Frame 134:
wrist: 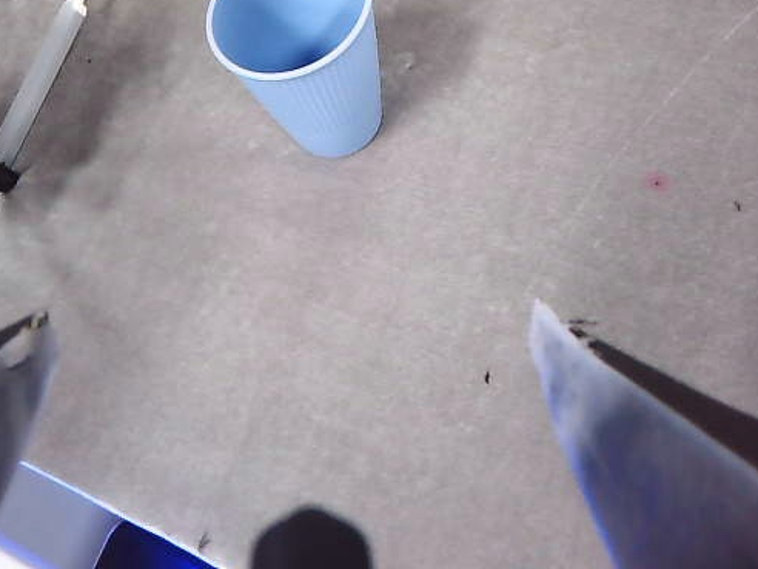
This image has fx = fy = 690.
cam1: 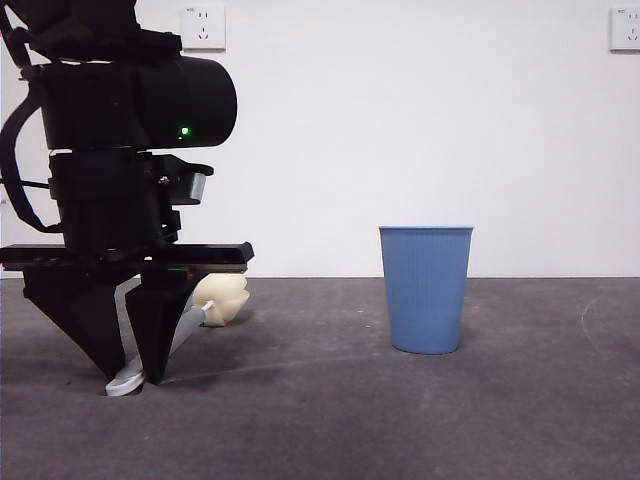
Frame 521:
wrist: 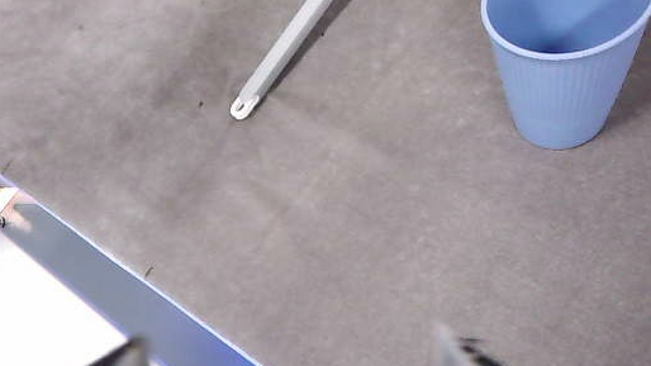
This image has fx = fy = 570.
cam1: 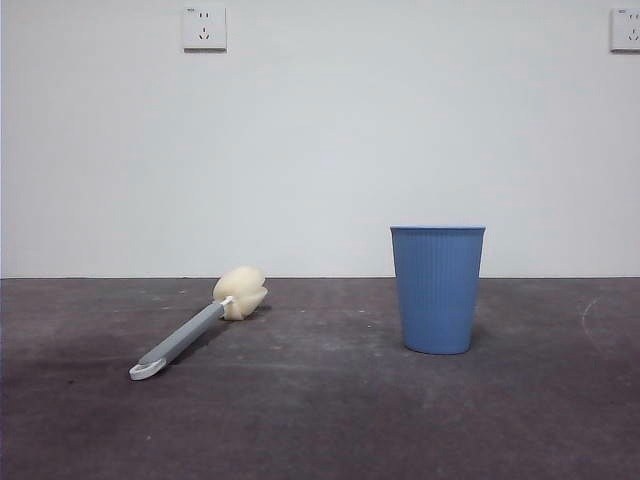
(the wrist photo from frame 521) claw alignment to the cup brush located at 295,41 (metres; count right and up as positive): -0.001, 0.054
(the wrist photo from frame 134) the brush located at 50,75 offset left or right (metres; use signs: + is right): -0.168
